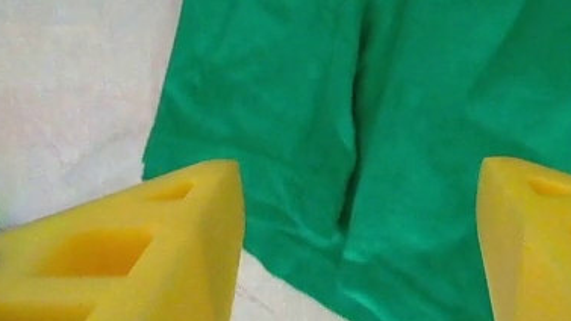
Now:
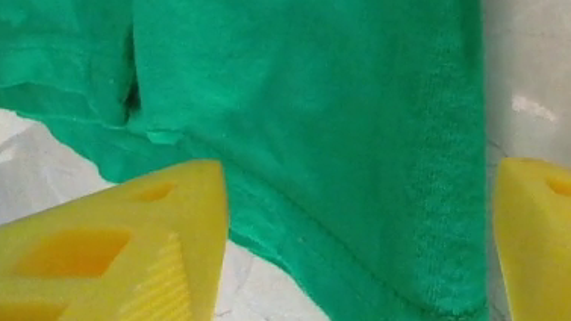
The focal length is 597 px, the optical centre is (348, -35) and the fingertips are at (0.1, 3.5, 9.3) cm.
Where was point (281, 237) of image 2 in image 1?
out of view
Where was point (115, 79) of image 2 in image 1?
[329, 206]
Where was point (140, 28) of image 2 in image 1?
[365, 178]
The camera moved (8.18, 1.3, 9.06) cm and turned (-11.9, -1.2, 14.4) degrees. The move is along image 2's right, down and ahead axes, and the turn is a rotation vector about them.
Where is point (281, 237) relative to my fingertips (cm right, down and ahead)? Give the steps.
Match in image 1: out of view, so can't triangulate
Depth ≈ 13.8 cm
Right of the camera = (x − centre x) × depth ÷ focal length = (281 − 348) × 13.8 ÷ 597 = -1.5 cm
Down from the camera = (y − centre y) × depth ÷ focal length = (237 − (-35)) × 13.8 ÷ 597 = 6.3 cm
From the fingertips = (right, down, depth) − fingertips = (-1.5, 6.3, 13.8) − (0.1, 3.5, 9.3) = (-1.6, 2.8, 4.5) cm
Between the fingers? no
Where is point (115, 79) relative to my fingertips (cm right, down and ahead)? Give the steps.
Match in image 1: (329, 206)
Lens distortion: small
Corrected for the turn = (329, 206) rotated by (11.9, 1.2, -14.4) degrees = (384, 68)
Parallax in x = 384 − 115 = 269 px
Pixels from centre = 384 − 348 = 36 px
Depth = (focal length × move right − pixels from centre × move ahead) ÷ parallax = (597 × 8.18 − 36 × 9.06) ÷ 269 = (4883.46 − 326.16) ÷ 269 = 4557.3 ÷ 269 = 16.9 cm
Right of the camera = (x − centre x) × depth ÷ focal length = (115 − 348) × 16.9 ÷ 597 = -6.6 cm
Down from the camera = (y − centre y) × depth ÷ focal length = (79 − (-35)) × 16.9 ÷ 597 = 3.2 cm
From the fingertips = (right, down, depth) − fingertips = (-6.6, 3.2, 16.9) − (0.1, 3.5, 9.3) = (-6.7, -0.3, 7.6) cm
Between the fingers? no
